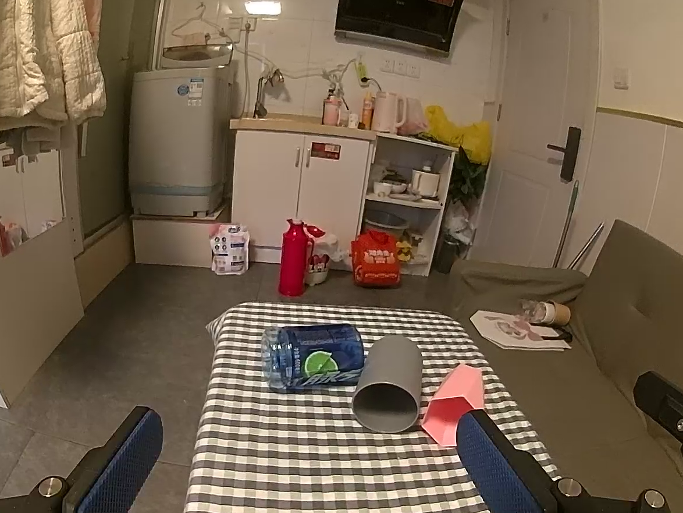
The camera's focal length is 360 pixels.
Input: If the image is cropped to the columns between its left edge and the blue bottle seen at [300, 356]'s center, is the pink hexagonal cup seen at [459, 395]'s center inside the crop? Return JSON.
Output: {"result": "no"}
Input: Should a planner that only sees the left half of the picture be able to grasp the pink hexagonal cup seen at [459, 395]? Return JSON.
Output: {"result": "no"}
